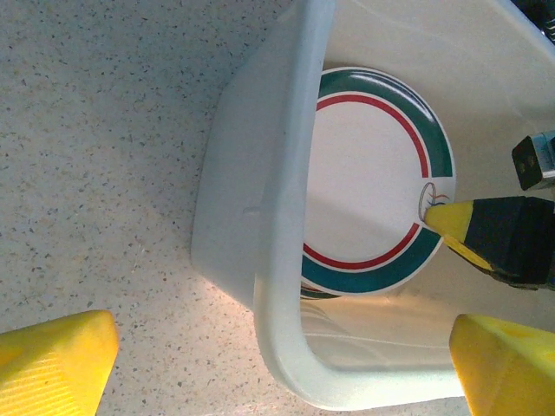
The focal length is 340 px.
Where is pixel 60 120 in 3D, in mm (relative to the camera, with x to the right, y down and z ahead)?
(-152, -61, 234)

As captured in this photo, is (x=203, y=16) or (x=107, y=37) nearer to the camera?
(x=107, y=37)

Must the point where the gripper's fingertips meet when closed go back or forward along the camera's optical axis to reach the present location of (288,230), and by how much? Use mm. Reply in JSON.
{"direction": "forward", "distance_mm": 25}

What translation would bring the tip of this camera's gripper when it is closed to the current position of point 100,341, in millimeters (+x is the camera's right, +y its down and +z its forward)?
(-47, 0, -6)

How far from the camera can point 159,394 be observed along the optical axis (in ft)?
0.855

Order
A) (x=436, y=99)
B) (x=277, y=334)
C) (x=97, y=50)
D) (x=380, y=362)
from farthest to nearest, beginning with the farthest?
1. (x=436, y=99)
2. (x=97, y=50)
3. (x=380, y=362)
4. (x=277, y=334)

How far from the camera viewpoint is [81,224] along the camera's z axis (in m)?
0.239

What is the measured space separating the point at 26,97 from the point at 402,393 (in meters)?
0.284

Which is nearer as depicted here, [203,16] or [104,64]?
[104,64]

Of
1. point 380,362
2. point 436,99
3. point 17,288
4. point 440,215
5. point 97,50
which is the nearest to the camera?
point 380,362

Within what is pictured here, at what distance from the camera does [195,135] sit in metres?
0.284

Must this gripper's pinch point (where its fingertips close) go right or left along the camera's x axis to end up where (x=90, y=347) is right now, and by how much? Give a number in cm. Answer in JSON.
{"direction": "left", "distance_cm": 4.8}

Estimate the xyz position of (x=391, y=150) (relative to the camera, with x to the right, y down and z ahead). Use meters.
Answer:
(0.097, -0.049, 0.287)

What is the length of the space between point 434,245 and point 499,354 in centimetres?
23.1

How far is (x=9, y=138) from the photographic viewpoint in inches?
8.64

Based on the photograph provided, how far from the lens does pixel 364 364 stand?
0.144 m

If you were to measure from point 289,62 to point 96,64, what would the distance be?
18.9 centimetres

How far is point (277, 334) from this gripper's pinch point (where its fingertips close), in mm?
23

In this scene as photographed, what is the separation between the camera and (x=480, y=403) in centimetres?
8.0

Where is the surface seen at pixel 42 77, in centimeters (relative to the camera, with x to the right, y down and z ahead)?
(-16.2, -9.0, 23.0)

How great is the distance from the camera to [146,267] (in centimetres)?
26.0

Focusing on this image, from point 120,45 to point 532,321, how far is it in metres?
0.428

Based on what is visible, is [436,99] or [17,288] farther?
[436,99]

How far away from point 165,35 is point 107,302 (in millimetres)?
215

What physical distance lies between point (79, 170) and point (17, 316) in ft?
0.342

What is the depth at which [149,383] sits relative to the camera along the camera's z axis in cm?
25.8

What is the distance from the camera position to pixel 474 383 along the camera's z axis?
0.270ft
